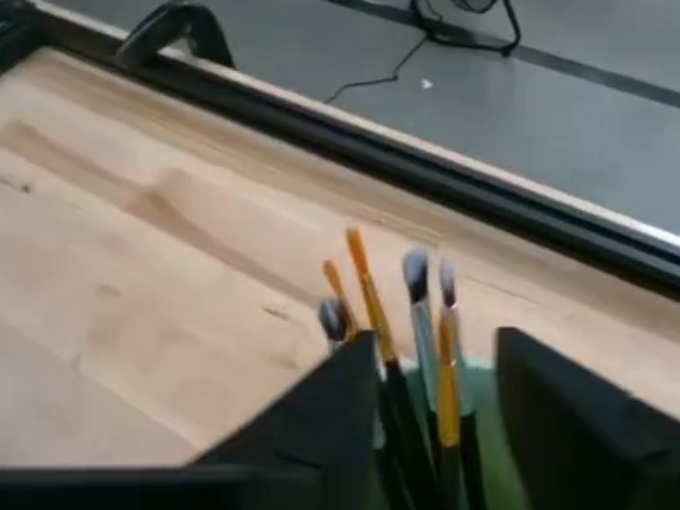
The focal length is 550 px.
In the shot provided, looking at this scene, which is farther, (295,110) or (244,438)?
(295,110)

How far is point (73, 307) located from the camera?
321 millimetres

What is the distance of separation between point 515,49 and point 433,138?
495 mm

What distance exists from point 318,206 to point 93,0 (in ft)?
7.289

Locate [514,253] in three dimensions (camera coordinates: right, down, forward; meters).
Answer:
(0.100, -0.001, 0.307)

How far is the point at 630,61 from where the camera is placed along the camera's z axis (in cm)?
165.4

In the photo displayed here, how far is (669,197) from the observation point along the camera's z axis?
4.380 feet

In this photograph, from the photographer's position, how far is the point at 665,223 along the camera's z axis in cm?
129.1

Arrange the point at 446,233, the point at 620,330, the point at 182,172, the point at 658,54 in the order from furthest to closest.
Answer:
the point at 658,54
the point at 182,172
the point at 446,233
the point at 620,330

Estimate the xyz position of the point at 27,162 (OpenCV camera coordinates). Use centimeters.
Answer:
(-20.9, -6.3, 39.3)

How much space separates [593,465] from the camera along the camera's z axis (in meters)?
0.063

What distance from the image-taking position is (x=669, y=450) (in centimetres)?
5.7

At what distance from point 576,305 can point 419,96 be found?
4.811ft

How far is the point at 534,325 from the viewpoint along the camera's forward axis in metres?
0.281

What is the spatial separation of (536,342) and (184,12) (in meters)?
0.402

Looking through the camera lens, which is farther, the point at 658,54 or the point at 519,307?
the point at 658,54

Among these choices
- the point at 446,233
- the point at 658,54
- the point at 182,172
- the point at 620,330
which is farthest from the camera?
the point at 658,54

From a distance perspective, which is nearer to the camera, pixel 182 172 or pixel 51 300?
pixel 51 300

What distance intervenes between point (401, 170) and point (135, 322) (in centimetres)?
17.4

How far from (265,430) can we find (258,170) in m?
0.310

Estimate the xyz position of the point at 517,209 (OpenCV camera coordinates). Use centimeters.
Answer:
(10.2, -2.6, 30.6)

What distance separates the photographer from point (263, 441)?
6.4 cm

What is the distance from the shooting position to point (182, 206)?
13.97 inches
